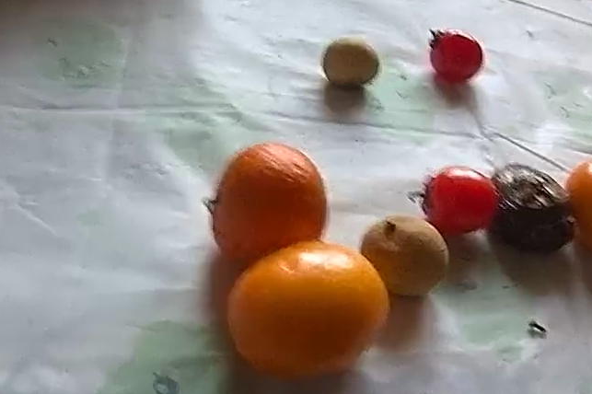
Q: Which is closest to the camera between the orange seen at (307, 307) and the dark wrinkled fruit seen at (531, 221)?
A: The orange
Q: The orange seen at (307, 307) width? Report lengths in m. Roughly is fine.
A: Approx. 0.04 m
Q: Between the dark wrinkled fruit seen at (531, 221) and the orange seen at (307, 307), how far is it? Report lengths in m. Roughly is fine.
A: Approx. 0.11 m
